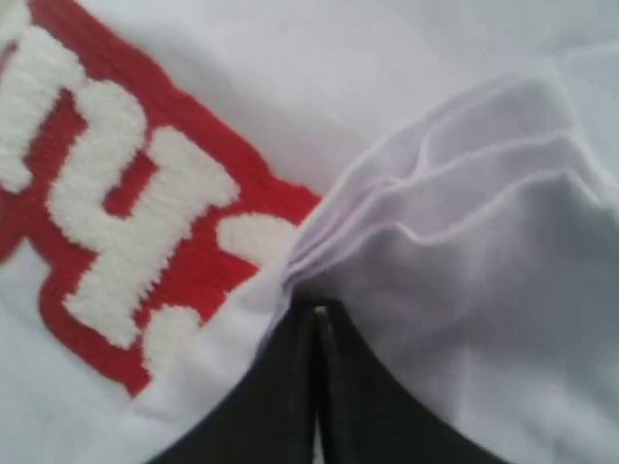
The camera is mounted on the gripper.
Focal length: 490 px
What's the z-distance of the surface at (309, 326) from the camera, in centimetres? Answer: 10.1 centimetres.
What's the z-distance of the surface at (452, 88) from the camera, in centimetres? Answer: 13.8 centimetres.
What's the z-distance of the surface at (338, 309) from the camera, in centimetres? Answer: 10.8 centimetres.
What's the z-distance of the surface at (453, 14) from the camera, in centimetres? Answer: 13.7 centimetres.
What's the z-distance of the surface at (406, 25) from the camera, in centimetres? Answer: 14.0 centimetres.
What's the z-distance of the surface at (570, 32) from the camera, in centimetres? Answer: 13.1 centimetres.
